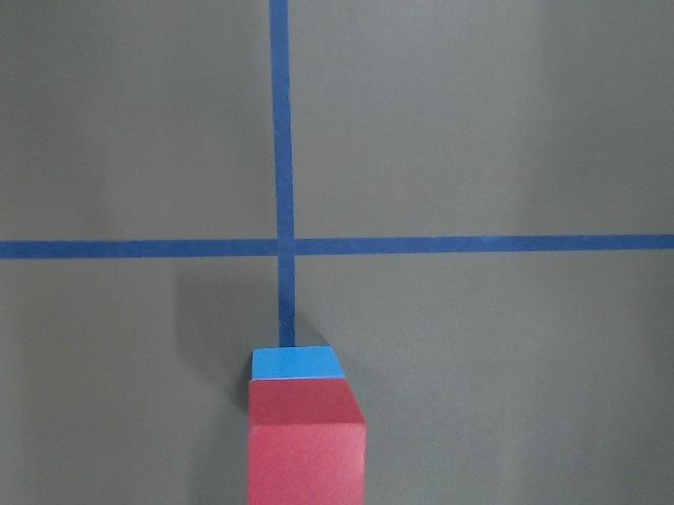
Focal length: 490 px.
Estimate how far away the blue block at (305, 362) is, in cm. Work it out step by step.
Physical span ≈ 4.7 cm
Endpoints: (252, 363), (338, 362)
Span in the image = √((338 - 252)² + (363 - 362)²) = 86 px
Distance = focal length · physical span / span in the image = 490 · 4.7 / 86 = 26.8 cm
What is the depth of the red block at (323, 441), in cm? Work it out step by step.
Physical span ≈ 5.0 cm
Endpoints: (249, 441), (365, 441)
Span in the image = 365 - 249 = 116 px
Distance = focal length · physical span / span in the image = 490 · 5.0 / 116 = 21.1 cm
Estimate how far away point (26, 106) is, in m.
0.258
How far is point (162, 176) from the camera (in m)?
0.274
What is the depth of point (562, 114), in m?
0.304
